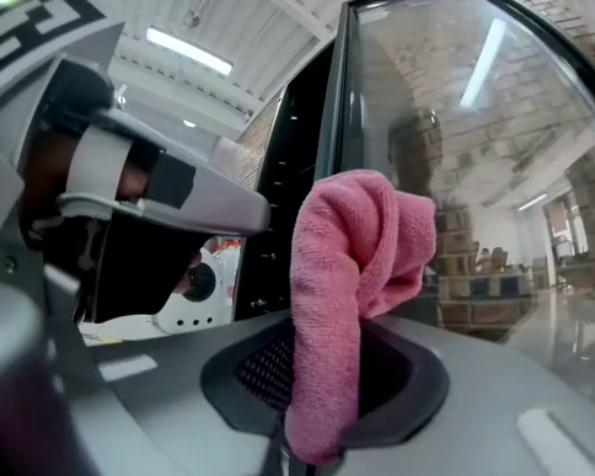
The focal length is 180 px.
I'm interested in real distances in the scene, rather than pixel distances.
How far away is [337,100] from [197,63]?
329.3 cm

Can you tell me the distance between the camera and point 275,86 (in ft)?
7.585

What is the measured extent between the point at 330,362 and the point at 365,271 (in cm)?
4.2

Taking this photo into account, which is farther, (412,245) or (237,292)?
(237,292)

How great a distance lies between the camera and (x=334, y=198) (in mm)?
79

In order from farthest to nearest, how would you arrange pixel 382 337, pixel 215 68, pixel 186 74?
pixel 186 74 > pixel 215 68 > pixel 382 337

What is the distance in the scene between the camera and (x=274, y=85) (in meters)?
2.296

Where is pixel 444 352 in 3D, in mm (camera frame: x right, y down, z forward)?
(48, 41, 47)

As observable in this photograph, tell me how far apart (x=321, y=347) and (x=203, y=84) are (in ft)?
12.010

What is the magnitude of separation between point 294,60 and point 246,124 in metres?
1.403

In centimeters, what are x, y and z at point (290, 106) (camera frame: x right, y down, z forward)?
(-4.0, -47.5, 58.6)

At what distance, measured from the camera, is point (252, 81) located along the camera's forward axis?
226.0cm

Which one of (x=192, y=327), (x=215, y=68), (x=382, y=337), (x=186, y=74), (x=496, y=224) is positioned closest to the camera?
(x=382, y=337)

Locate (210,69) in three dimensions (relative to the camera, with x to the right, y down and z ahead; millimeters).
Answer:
(-1395, -2386, 2045)

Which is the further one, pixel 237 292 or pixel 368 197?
pixel 237 292

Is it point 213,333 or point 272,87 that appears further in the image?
point 272,87

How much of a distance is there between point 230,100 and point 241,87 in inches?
13.97

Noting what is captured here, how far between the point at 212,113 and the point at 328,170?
3.452 meters

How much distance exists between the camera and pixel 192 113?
253.0cm

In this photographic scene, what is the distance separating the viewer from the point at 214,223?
0.086 metres

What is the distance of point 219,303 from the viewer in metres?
0.910

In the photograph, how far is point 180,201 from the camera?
0.071 meters

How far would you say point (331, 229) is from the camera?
0.078 metres
